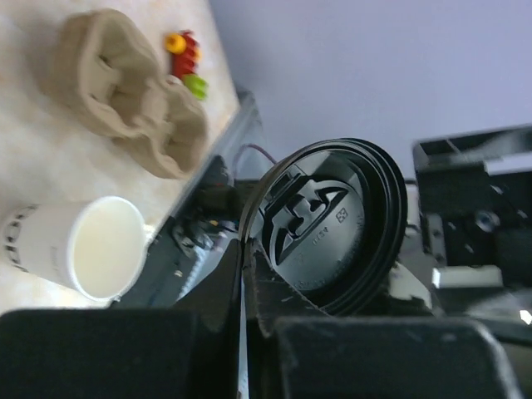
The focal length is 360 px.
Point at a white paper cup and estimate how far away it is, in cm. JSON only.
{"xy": [73, 243], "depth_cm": 27.5}
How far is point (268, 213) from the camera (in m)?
0.17
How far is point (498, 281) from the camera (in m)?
0.26
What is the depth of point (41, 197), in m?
0.36
